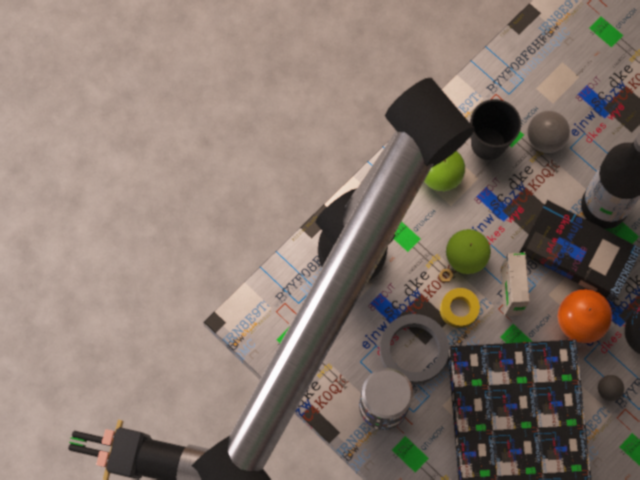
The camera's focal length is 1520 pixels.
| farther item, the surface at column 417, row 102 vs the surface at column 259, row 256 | The surface at column 259, row 256. |
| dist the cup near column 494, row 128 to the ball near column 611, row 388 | 46 cm. |
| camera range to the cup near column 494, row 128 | 243 cm. |
